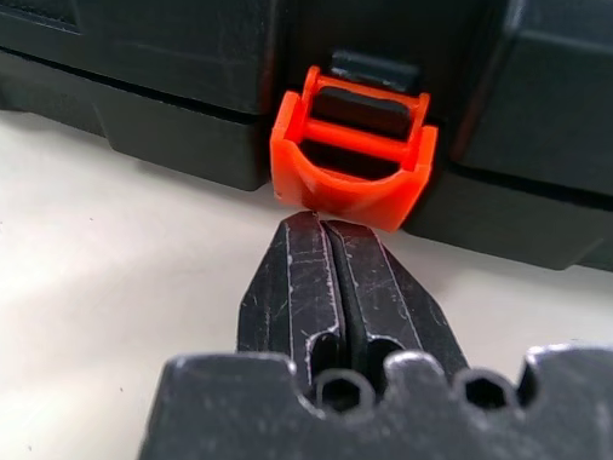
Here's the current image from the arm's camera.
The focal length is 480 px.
[request] Tell me the distance between the camera and the point at x=319, y=231. Use a full sentence.
[reply] Looking through the camera, the point at x=319, y=231 is about 0.085 meters away.
[request] Tell me the distance between the orange latch at x=354, y=162 and the point at x=456, y=174. Use a full sentence.
[reply] The vector from the orange latch at x=354, y=162 to the point at x=456, y=174 has a length of 0.020 meters.
[request] Work out how far the orange latch at x=354, y=162 is from the camera's viewpoint. Use a full sentence.
[reply] In this image, the depth of the orange latch at x=354, y=162 is roughly 0.085 meters.
[request] Give me the depth of the point at x=456, y=174. Use a full sentence.
[reply] The point at x=456, y=174 lies at roughly 0.089 meters from the camera.
